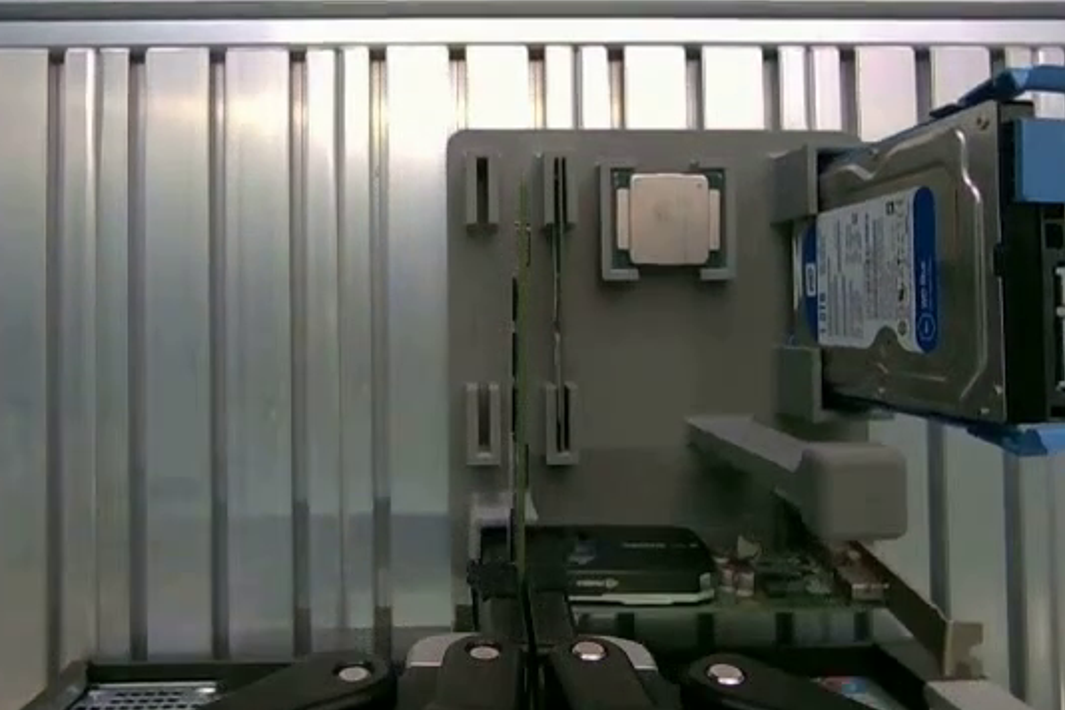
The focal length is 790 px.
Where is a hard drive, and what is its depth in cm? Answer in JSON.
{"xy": [932, 254], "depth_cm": 27.0}
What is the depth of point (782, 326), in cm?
38.4
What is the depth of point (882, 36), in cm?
39.9
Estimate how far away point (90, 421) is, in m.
0.381
